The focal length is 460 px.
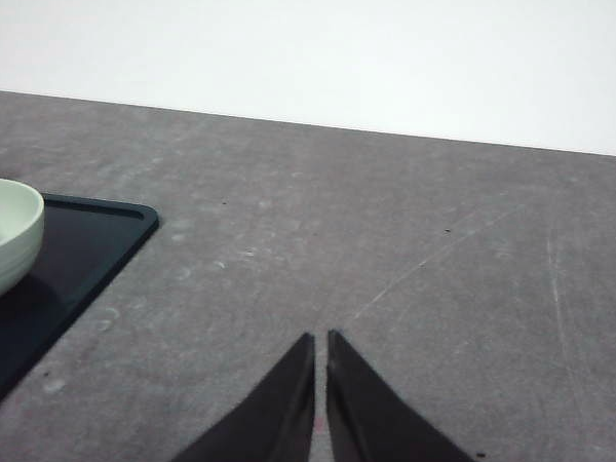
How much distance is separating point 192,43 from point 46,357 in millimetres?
535

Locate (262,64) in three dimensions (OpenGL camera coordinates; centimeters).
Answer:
(-6.7, 24.5, -68.7)

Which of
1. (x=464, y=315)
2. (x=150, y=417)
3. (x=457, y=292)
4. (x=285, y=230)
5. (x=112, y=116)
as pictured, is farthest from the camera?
(x=112, y=116)

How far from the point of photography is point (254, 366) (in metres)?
0.289

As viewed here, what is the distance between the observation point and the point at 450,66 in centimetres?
64.6

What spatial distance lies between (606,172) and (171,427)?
2.054 feet

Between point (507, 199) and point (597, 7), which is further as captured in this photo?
point (597, 7)

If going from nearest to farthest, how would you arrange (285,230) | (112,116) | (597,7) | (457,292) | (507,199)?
(457,292) → (285,230) → (507,199) → (597,7) → (112,116)

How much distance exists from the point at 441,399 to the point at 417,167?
37.1 centimetres

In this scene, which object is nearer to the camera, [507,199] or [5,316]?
[5,316]

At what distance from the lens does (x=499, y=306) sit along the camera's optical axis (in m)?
0.354

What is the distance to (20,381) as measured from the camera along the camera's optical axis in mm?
270

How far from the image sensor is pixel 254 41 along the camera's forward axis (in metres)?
0.673

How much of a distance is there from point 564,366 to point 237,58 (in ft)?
1.914

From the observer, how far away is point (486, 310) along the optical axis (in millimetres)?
348

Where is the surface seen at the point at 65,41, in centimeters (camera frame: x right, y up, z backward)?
(-36.7, 28.7, -71.9)

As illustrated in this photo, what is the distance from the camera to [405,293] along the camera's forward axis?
36.2 centimetres

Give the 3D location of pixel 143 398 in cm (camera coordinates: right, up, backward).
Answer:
(-9.2, -9.4, -26.4)

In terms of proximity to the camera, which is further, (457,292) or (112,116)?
(112,116)

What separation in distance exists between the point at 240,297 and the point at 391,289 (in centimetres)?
11.8

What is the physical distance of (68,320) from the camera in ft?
1.017

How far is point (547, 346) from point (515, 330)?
0.022m

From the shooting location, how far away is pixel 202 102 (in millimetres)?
730
